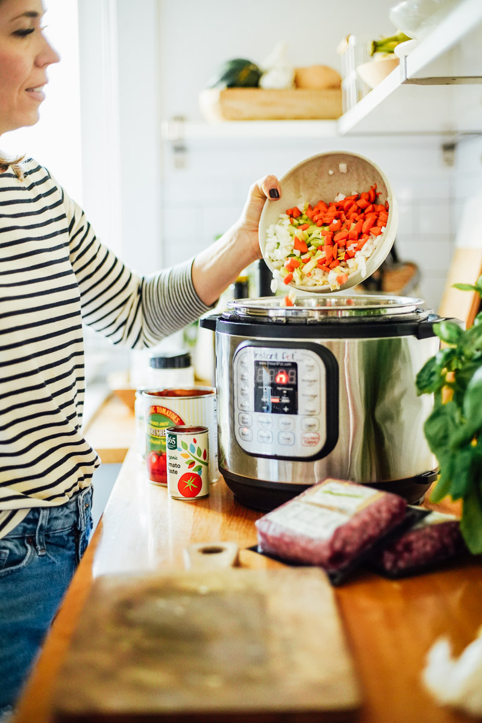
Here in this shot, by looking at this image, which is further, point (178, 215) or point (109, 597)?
point (178, 215)

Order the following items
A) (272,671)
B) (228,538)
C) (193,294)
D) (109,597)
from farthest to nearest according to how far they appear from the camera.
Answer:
1. (193,294)
2. (228,538)
3. (109,597)
4. (272,671)

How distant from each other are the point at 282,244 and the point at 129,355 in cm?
122

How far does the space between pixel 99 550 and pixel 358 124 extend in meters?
1.28

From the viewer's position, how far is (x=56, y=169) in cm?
192

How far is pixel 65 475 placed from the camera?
0.97 meters

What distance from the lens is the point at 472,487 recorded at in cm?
68

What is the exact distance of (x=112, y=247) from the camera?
2.27m

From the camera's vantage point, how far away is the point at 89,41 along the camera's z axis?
2143 millimetres

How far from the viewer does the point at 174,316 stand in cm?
126

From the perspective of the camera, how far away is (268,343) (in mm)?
855

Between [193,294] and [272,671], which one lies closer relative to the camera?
[272,671]

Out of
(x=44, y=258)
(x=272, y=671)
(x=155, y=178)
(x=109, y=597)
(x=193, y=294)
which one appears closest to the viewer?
(x=272, y=671)

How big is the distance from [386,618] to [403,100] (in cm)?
109

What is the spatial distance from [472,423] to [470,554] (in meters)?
0.20

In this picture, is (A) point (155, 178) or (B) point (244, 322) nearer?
(B) point (244, 322)

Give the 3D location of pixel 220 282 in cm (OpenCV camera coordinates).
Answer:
(-4, -14, 121)

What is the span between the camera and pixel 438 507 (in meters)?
0.96

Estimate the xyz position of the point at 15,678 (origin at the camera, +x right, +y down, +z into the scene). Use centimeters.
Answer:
(-31, 44, 93)

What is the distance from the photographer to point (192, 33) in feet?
6.96

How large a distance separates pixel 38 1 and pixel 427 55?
21.5 inches

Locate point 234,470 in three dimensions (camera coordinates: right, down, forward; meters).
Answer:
(-0.01, 0.15, 0.93)

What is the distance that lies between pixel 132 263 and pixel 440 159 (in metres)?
1.03
